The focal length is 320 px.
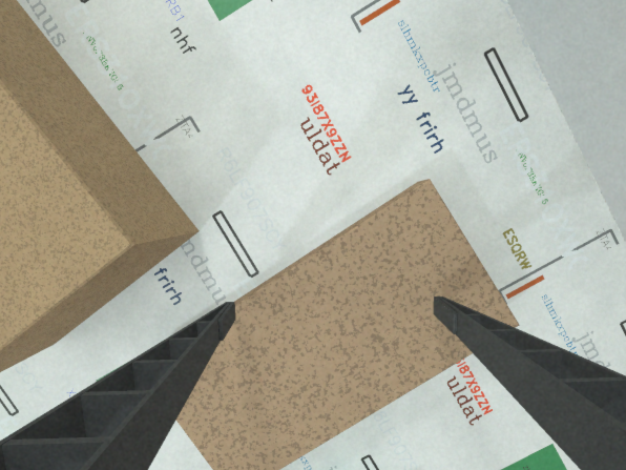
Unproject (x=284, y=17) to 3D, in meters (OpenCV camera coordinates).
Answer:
(-0.016, -0.118, 0.179)

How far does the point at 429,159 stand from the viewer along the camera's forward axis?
184 millimetres

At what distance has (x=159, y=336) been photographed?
196 millimetres

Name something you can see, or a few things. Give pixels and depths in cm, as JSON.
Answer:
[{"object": "box", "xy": [337, 338], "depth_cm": 17.2}]

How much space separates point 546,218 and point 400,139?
9.6 centimetres

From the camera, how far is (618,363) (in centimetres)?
19.2

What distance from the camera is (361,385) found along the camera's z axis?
17.4 cm

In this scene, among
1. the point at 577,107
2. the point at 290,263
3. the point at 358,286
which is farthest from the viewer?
the point at 577,107

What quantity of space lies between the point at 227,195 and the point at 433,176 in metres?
0.119

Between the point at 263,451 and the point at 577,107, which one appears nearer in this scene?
the point at 263,451

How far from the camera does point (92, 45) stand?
182 millimetres

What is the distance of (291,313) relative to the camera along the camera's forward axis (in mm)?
171

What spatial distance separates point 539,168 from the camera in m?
0.183

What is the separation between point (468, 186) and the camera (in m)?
0.185

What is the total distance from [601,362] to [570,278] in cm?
5.6

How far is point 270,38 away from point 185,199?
0.101 m

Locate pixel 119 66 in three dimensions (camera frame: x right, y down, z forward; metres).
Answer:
(-0.108, -0.093, 0.183)
